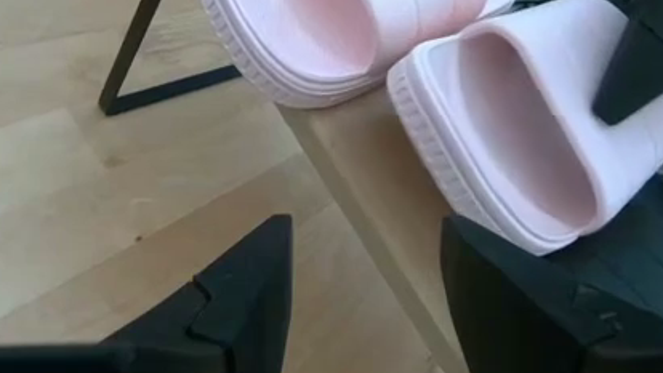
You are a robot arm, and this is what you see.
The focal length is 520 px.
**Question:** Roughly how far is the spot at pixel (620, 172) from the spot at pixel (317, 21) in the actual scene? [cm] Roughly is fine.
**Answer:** 13cm

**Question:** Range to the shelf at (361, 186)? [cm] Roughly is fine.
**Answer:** 23cm

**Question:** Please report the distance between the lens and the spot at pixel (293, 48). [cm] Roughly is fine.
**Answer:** 21cm

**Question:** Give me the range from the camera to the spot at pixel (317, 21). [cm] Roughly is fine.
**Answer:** 22cm

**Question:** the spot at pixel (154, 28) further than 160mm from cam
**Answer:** yes

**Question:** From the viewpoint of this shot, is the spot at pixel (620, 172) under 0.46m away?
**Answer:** yes

